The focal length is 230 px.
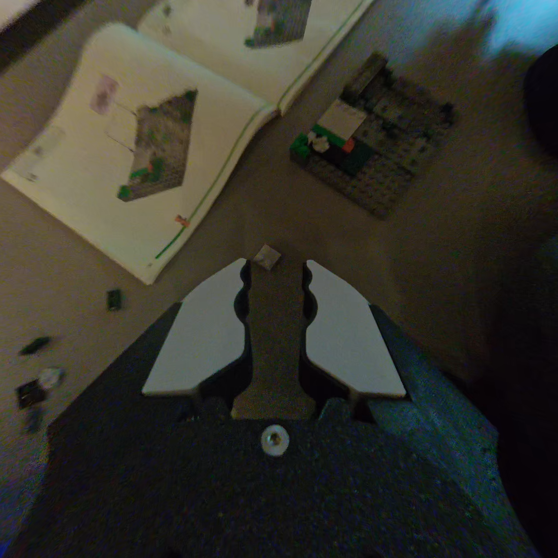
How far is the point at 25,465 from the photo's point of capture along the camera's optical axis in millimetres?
163

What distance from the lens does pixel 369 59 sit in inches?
8.33

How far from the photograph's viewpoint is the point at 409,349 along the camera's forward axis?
0.246 ft

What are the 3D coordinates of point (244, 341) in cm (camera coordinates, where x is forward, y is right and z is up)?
(7.6, -1.1, -2.1)

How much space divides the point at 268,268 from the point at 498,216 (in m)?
0.20

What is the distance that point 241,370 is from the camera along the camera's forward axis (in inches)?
2.79

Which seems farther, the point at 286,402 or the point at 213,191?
the point at 213,191

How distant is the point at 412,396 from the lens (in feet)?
0.20

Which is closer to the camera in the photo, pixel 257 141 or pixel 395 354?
pixel 395 354

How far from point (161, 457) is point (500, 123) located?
33.0 centimetres

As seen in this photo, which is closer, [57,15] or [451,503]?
[451,503]

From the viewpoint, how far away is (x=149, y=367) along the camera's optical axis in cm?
6.8

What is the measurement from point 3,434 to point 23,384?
3.4 centimetres

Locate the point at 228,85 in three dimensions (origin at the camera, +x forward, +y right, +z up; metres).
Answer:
(0.206, -0.044, 0.170)

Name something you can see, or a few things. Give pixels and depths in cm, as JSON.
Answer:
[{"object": "open instruction booklet", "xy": [121, 135], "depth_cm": 20.9}, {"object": "part-built grey baseplate", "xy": [371, 141], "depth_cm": 20.4}]

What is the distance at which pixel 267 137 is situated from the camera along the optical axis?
0.21 m

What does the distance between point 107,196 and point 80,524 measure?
0.755ft

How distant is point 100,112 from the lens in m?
0.21
